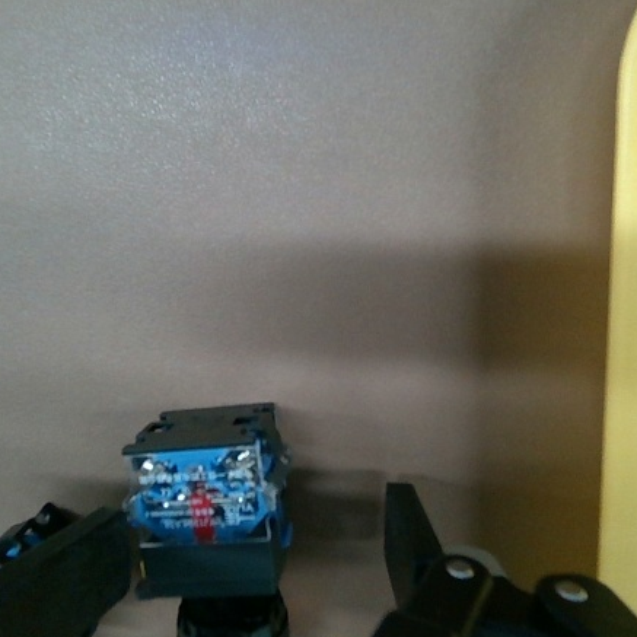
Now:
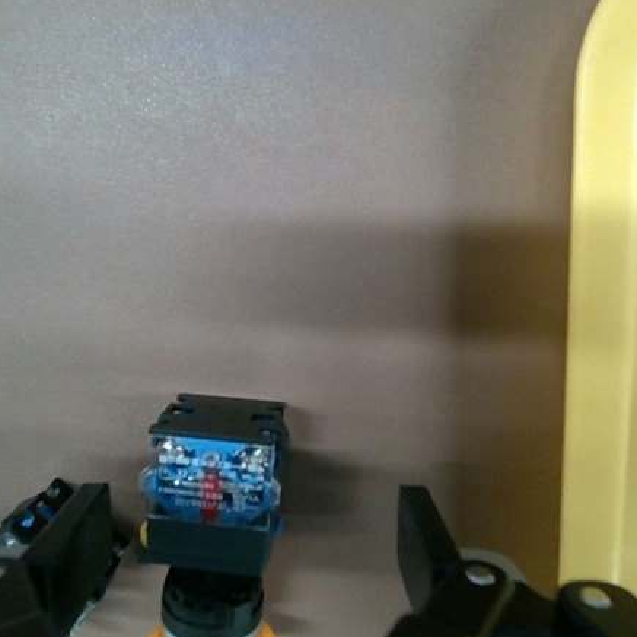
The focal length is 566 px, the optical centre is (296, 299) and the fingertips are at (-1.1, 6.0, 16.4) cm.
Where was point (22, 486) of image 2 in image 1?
[11, 511]
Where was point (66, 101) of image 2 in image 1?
[68, 101]
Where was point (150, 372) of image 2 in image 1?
[150, 390]
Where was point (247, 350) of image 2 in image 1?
[253, 369]
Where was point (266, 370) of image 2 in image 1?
[274, 390]
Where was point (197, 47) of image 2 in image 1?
[207, 46]
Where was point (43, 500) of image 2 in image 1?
[31, 527]
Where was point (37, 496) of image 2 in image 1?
[25, 522]
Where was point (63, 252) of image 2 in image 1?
[61, 262]
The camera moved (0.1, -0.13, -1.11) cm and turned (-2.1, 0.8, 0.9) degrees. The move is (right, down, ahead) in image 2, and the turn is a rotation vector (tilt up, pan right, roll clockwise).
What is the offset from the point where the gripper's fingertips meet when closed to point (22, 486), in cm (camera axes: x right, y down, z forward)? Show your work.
Same point in image 1: (11, 511)
Lens distortion: small
Corrected for the turn = (11, 511) rotated by (2.1, -0.8, -0.9) degrees = (8, 494)
Parallax in x = 8 - 22 = -14 px
Pixels from centre = 8 - 296 = -288 px
Depth = (focal length * move right - pixels from centre * move ahead) / parallax = (566 * 0.1 - (-288) * (-1.11)) / (-14) = (56.6 - 319.68) / (-14) = -263.08 / (-14) = 18.8 cm
Right of the camera = (x - centre x) * depth / focal length = (22 - 296) * 18.8 / 566 = -9.1 cm
Down from the camera = (y - centre y) * depth / focal length = (486 - 299) * 18.8 / 566 = 6.2 cm
From the fingertips = (right, down, depth) - fingertips = (-9.1, 6.2, 18.8) - (-1.1, 6.0, 16.4) = (-8.0, 0.2, 2.4) cm
If I closed now, would that point be between the fingertips? no
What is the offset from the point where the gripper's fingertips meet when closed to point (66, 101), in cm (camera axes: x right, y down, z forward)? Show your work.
Same point in image 1: (68, 101)
Lens distortion: small
Corrected for the turn = (68, 101) rotated by (2.1, -0.8, -0.9) degrees = (52, 80)
Parallax in y = 80 - 101 = -21 px
Pixels from centre = 80 - 299 = -219 px
Depth = (focal length * move down - pixels from centre * move ahead) / parallax = (566 * (-0.13) - (-219) * (-1.11)) / (-21) = (-73.58 - 243.09) / (-21) = -316.67 / (-21) = 15.1 cm
Right of the camera = (x - centre x) * depth / focal length = (66 - 296) * 15.1 / 566 = -6.1 cm
Down from the camera = (y - centre y) * depth / focal length = (101 - 299) * 15.1 / 566 = -5.3 cm
From the fingertips = (right, down, depth) - fingertips = (-6.1, -5.3, 15.1) - (-1.1, 6.0, 16.4) = (-5.0, -11.3, -1.3) cm
If I closed now, would that point be between the fingertips? no
